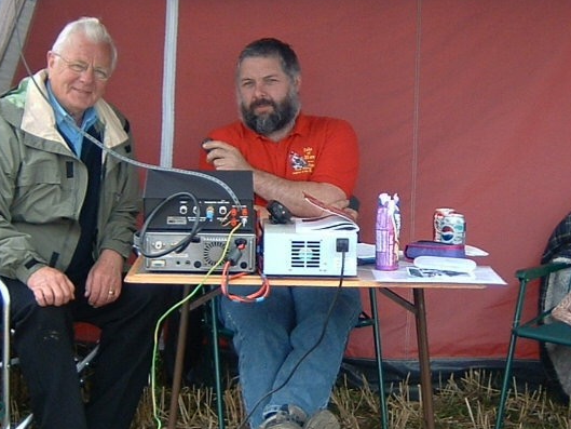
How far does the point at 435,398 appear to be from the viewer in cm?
411

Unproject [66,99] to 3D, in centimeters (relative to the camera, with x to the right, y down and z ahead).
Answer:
(-65, -34, 356)

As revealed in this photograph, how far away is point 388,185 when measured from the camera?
4.19 metres

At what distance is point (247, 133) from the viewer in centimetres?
393

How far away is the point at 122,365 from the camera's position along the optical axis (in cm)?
355

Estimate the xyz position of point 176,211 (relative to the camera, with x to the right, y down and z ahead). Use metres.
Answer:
(-0.28, -0.01, 3.05)

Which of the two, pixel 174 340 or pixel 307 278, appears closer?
pixel 307 278

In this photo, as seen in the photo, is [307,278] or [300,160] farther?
[300,160]

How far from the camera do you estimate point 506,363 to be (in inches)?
157

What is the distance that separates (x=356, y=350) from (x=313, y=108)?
2.88ft

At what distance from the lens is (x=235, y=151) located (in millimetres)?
3669

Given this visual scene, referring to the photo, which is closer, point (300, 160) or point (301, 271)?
point (301, 271)

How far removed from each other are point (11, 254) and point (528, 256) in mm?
1833

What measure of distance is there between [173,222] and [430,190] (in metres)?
1.39

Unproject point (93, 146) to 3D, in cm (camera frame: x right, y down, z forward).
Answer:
(-58, -21, 363)

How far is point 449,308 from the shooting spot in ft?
13.8

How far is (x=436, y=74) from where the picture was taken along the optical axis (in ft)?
13.6

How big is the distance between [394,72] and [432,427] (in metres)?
1.48

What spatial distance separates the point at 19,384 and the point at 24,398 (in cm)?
5

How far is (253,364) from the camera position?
3.35 meters

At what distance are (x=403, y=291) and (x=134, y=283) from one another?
4.04 feet
